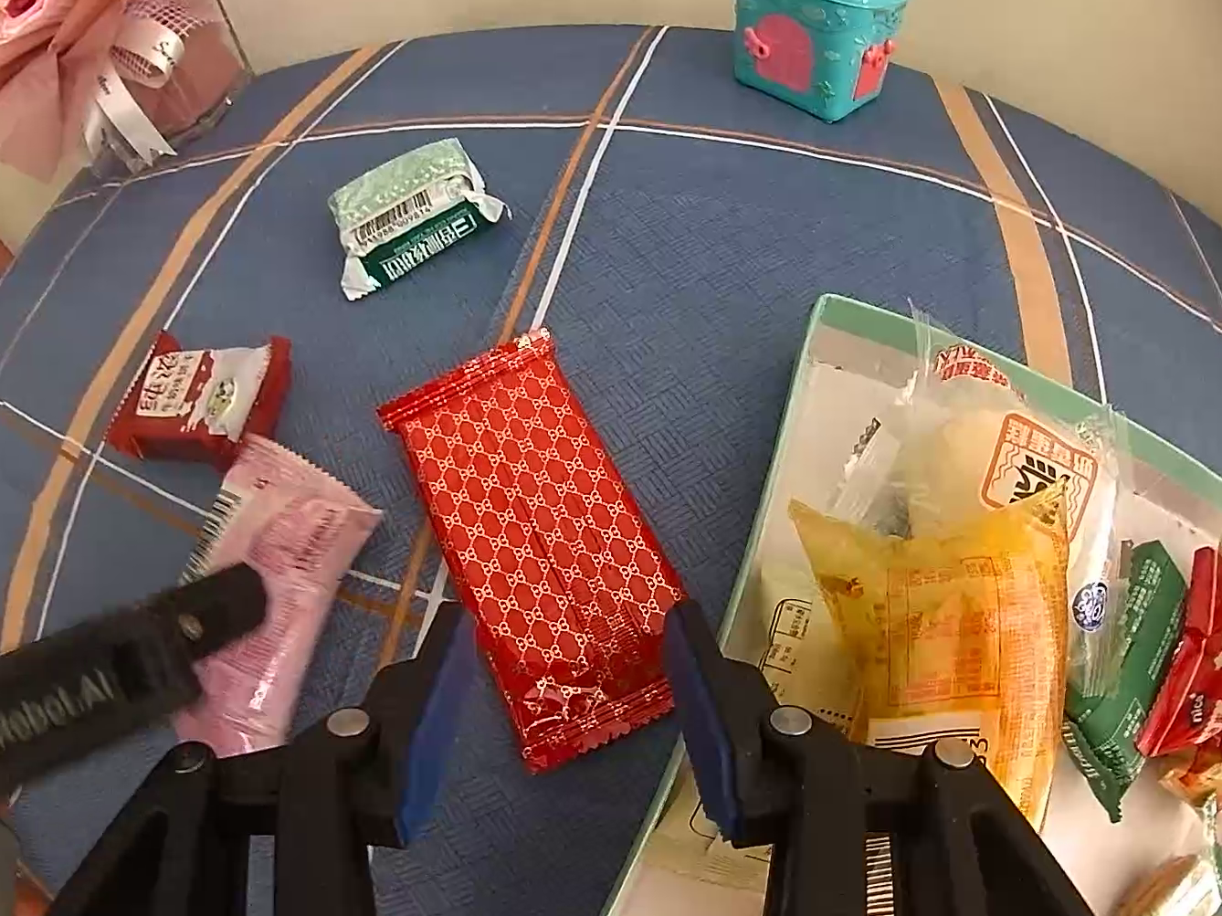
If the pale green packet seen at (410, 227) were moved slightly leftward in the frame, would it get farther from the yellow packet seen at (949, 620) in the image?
yes
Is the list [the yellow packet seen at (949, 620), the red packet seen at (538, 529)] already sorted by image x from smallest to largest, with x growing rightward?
no
